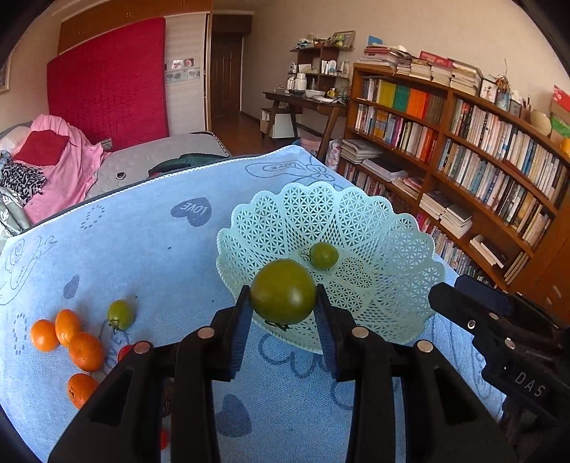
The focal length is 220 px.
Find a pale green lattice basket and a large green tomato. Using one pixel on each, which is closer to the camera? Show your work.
Pale green lattice basket: pixel (388, 249), depth ≈ 23.3 cm
Large green tomato: pixel (283, 290), depth ≈ 10.0 cm
Depths: 10.0 < 23.3
Closer: large green tomato
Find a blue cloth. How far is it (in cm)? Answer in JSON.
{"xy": [150, 249], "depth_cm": 24.2}
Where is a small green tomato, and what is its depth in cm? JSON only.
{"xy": [120, 313], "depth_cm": 15.3}
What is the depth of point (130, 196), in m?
0.336
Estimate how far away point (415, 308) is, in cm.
15.7
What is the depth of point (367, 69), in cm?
113.0
